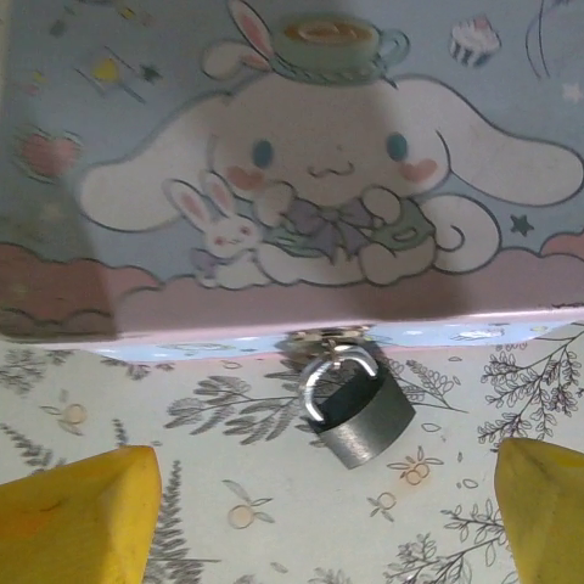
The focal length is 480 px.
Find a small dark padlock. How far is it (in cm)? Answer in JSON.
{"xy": [369, 413], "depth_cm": 15.1}
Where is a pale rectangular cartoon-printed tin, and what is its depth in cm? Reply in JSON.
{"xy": [231, 175], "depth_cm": 12.1}
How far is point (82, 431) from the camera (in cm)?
17.7
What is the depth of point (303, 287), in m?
0.113
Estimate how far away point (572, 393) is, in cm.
17.8
